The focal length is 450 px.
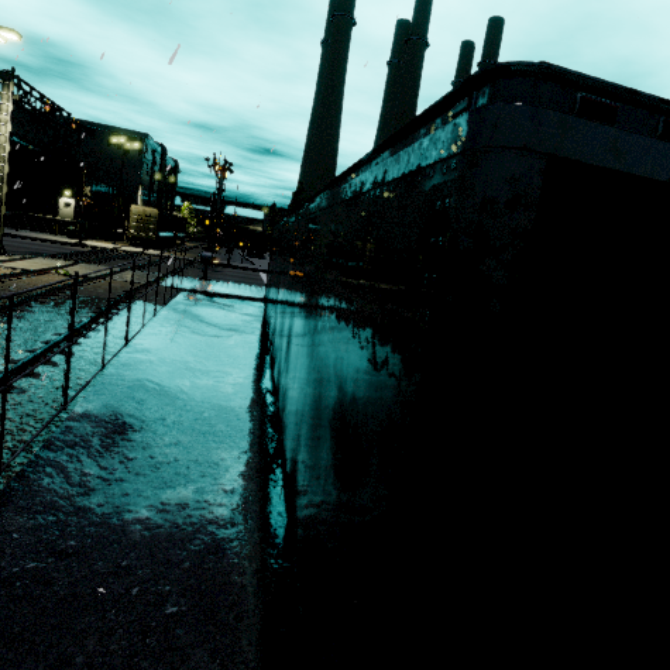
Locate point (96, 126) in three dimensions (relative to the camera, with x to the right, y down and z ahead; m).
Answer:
(-34.88, -30.79, 66.93)

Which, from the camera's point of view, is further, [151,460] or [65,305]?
[65,305]

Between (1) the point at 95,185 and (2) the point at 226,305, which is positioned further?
(1) the point at 95,185

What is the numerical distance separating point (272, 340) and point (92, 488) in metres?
3.77

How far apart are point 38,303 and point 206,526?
11.5m

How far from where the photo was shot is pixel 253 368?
1232 centimetres

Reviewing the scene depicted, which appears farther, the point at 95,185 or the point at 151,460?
the point at 95,185

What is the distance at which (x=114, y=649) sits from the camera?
3989 millimetres

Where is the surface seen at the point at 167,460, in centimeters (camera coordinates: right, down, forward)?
(-248, 184, 705)

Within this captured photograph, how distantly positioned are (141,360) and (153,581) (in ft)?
21.9

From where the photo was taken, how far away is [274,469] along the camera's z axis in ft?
23.7

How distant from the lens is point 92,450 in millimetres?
6866

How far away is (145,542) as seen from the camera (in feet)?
17.3

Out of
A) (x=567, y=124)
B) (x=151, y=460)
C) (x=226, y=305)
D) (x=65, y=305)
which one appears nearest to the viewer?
(x=567, y=124)

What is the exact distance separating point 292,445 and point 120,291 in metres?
16.7

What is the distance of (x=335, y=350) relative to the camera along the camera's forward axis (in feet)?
9.34

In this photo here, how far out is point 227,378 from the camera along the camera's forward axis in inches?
441

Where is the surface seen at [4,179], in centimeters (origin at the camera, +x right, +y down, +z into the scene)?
(-1594, -759, 2259)

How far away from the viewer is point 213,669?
3.91 metres

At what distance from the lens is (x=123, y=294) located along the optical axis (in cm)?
1660

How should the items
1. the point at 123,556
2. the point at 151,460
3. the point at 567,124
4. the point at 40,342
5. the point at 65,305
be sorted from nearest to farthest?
the point at 567,124 → the point at 123,556 → the point at 151,460 → the point at 40,342 → the point at 65,305

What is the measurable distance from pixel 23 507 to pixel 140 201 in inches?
3086

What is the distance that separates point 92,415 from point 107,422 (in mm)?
274
